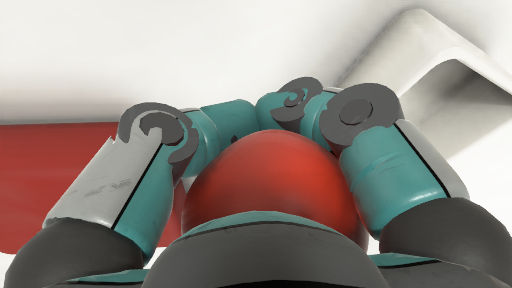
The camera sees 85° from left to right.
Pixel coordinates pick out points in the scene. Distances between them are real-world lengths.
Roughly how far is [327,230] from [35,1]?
0.574 feet

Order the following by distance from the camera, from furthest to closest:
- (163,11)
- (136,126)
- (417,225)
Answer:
(163,11) → (136,126) → (417,225)

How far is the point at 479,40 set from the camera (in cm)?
16.7

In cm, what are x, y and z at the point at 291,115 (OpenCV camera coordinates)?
(1.2, -1.0, 9.6)

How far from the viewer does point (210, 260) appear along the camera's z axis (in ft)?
0.10

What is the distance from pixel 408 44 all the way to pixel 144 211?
14.0cm

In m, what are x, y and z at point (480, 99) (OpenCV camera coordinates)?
(0.138, -0.027, 0.172)

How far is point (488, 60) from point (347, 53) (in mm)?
69

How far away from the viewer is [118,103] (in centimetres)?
18.7

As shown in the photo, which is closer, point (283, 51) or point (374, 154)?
point (374, 154)

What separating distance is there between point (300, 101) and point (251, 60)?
0.08 metres

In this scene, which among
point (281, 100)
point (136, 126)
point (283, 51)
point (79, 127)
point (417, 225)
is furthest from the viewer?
point (79, 127)

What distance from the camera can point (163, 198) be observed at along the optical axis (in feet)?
0.23

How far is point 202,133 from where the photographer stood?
0.292ft

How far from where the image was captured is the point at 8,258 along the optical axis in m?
0.37

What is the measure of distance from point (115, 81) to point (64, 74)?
0.03m

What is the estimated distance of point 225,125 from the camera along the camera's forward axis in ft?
0.32

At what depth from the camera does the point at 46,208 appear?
0.19 m

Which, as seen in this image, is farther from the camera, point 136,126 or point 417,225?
point 136,126

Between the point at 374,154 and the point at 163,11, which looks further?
the point at 163,11

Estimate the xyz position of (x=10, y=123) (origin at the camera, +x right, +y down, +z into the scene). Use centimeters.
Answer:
(-17.2, -1.4, 19.5)

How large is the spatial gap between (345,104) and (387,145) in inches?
0.81

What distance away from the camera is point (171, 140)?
3.10 inches
